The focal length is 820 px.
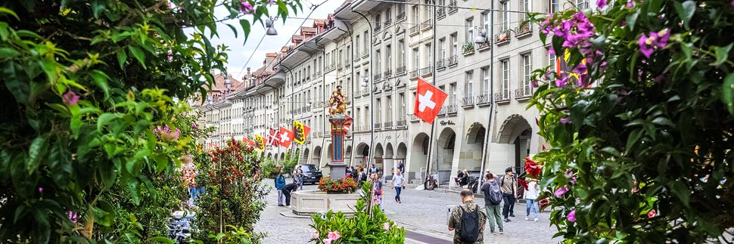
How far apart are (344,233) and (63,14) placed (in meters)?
6.54

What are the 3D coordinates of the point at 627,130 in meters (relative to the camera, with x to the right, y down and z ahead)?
(0.94, 0.03, 2.95)

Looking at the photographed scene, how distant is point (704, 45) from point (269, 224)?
69.5 feet

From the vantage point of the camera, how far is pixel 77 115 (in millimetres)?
2277

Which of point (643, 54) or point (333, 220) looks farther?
point (333, 220)

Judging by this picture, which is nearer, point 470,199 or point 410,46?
point 470,199

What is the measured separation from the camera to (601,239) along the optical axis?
3.24 m

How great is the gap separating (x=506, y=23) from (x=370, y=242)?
29.6 metres

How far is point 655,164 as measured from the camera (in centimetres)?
290

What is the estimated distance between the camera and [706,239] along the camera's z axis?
301 cm

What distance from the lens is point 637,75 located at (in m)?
3.01

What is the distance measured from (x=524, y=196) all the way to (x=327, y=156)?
3853cm

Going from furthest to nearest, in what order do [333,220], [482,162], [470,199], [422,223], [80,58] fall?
[482,162] > [422,223] > [470,199] > [333,220] > [80,58]

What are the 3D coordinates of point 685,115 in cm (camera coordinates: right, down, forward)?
(104, -2, 268)

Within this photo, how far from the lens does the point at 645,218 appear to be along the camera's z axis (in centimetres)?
318

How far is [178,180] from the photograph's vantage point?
14.1m

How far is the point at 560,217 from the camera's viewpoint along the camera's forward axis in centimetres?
364

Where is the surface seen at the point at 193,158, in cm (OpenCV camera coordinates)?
(-306, 64, 1448)

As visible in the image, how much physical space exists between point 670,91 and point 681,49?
382mm

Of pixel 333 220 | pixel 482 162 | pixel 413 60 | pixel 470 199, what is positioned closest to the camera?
pixel 333 220

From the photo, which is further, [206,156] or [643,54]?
[206,156]

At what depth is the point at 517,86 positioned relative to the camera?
3697 centimetres

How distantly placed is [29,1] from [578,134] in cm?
197
